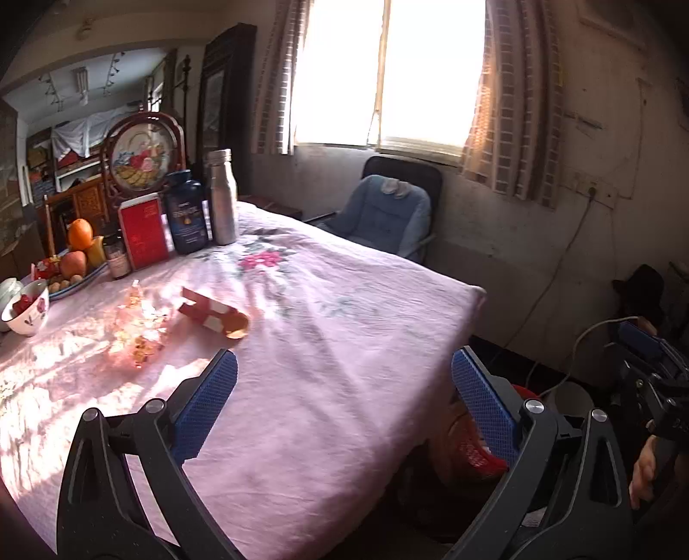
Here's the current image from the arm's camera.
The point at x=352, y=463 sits 18.4 centimeters from the camera.
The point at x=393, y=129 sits 109.5 centimeters from the camera.
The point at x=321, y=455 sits 18.9 centimeters from the camera.
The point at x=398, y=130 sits 108.5 centimeters from the camera.
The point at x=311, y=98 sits 125.6 centimeters from the camera.
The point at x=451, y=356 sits 31.3 centimeters from the camera.
